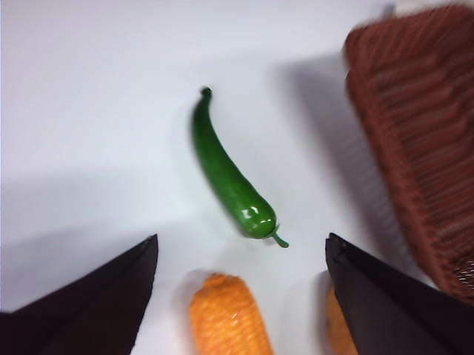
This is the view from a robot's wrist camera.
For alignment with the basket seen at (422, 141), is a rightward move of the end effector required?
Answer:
Yes
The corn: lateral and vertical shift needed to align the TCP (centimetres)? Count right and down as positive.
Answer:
[-1.0, +8.9]
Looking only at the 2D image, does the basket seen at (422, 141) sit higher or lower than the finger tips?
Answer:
Higher
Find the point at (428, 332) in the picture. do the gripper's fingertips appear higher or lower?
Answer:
Higher
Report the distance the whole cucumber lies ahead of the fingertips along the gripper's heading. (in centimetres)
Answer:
15.9
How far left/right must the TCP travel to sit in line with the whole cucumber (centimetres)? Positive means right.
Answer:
-1.0
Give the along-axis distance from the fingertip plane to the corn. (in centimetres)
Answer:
5.6
